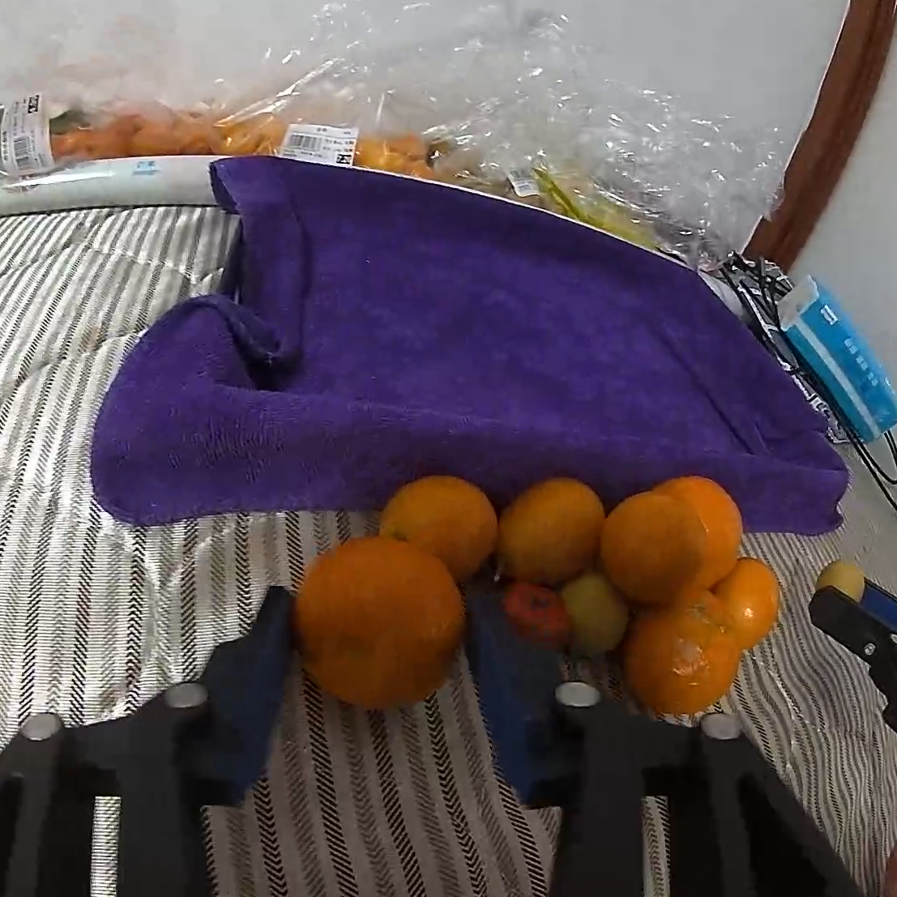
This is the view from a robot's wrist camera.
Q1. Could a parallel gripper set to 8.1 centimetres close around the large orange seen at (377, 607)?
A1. yes

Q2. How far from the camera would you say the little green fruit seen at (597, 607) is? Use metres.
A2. 0.132 metres.

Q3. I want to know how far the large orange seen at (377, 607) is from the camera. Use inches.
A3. About 4.0 inches.

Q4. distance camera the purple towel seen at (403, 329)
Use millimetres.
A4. Around 214 millimetres.

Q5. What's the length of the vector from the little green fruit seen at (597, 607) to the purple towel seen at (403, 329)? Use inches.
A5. Somewhere around 5.6 inches.

